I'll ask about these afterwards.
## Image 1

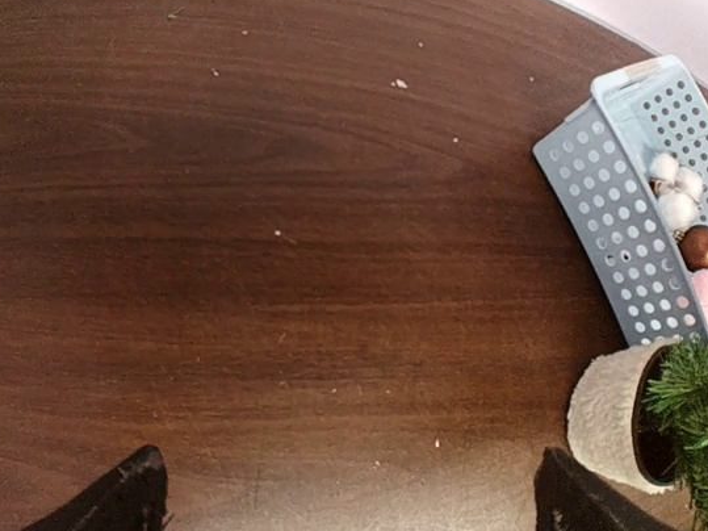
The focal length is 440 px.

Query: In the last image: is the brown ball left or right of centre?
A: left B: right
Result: B
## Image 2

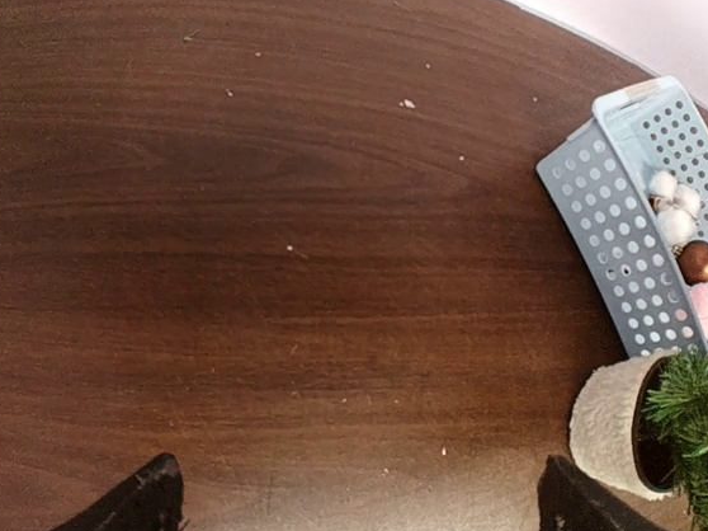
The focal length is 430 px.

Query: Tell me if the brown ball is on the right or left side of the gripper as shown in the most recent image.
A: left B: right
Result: B
